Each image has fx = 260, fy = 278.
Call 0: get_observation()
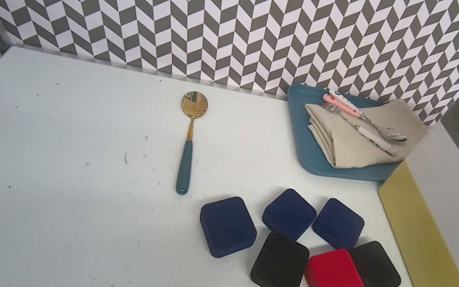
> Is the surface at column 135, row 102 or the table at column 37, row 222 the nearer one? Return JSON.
{"value": "table at column 37, row 222"}
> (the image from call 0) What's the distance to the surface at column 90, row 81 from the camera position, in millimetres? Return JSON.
{"value_mm": 477}
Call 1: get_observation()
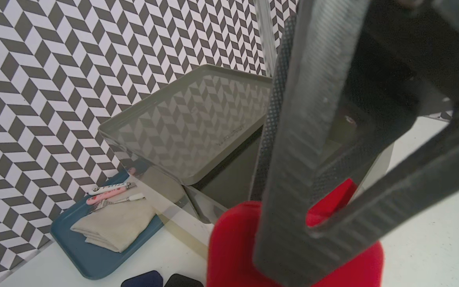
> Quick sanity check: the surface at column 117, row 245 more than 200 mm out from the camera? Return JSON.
{"value": true}
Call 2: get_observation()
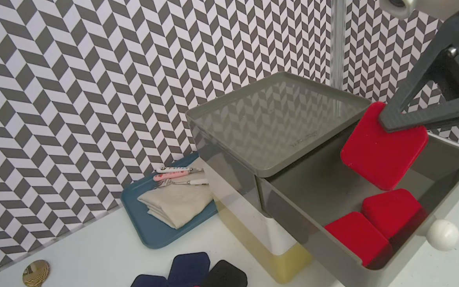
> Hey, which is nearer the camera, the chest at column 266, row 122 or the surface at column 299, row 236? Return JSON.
{"value": "surface at column 299, row 236"}
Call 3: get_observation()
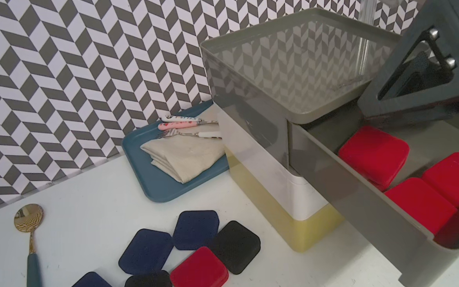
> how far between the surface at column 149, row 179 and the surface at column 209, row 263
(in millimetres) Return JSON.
{"value_mm": 214}
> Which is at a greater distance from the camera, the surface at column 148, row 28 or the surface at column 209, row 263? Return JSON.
{"value": "surface at column 148, row 28"}
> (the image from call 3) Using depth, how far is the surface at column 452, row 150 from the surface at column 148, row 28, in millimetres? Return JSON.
{"value_mm": 495}
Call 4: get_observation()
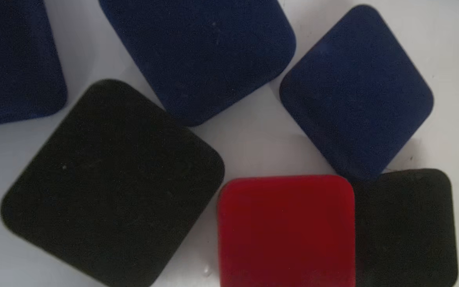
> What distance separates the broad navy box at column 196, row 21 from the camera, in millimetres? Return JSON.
{"value_mm": 117}
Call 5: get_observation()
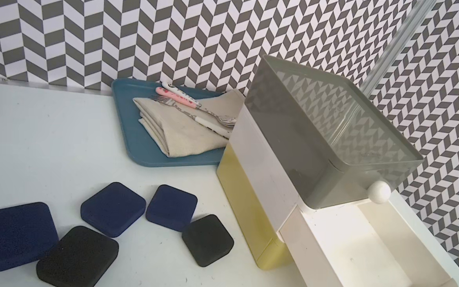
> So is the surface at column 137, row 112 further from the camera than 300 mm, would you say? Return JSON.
{"value": true}
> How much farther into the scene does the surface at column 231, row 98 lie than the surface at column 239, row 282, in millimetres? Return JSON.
{"value_mm": 274}
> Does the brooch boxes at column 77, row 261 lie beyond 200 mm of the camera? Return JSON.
{"value": true}
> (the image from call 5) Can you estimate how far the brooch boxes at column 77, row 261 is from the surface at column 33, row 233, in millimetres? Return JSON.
{"value_mm": 55}
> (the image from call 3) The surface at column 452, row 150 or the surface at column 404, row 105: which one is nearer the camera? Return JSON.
{"value": "surface at column 404, row 105"}
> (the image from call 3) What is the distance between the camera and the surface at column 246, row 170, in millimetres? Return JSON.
{"value_mm": 388}
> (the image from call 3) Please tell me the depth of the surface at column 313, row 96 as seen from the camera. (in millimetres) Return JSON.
{"value_mm": 242}
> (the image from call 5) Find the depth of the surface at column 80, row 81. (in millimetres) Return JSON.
{"value_mm": 527}
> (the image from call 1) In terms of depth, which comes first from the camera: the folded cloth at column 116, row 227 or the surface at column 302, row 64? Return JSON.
{"value": "surface at column 302, row 64"}
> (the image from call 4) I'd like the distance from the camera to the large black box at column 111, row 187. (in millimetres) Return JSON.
{"value_mm": 107}
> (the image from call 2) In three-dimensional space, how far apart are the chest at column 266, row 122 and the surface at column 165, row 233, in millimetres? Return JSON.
{"value_mm": 301}
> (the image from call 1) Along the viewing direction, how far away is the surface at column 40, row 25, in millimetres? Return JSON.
{"value_mm": 498}
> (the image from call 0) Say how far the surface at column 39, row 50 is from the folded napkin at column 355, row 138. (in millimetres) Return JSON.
{"value_mm": 544}
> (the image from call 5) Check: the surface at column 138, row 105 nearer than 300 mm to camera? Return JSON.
{"value": false}
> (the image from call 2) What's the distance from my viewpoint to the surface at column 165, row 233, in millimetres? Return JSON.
{"value_mm": 520}
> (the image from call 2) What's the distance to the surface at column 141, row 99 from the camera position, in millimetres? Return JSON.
{"value_mm": 586}
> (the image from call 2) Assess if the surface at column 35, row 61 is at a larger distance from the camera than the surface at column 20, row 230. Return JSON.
{"value": false}
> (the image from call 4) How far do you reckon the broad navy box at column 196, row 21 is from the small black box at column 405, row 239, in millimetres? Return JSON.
{"value_mm": 138}
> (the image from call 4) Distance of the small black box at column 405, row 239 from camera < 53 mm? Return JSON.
{"value": false}
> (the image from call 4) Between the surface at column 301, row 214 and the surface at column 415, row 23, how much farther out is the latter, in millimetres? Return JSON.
{"value_mm": 35}
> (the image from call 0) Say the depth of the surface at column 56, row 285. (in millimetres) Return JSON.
{"value_mm": 273}
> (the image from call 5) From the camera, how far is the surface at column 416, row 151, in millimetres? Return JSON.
{"value_mm": 345}
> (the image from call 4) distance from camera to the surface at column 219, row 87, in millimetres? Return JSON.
{"value_mm": 116}
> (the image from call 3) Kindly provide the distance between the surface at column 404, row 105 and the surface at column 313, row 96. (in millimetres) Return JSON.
{"value_mm": 80}
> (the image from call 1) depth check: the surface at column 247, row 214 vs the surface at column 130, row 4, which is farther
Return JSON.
{"value": "surface at column 130, row 4"}
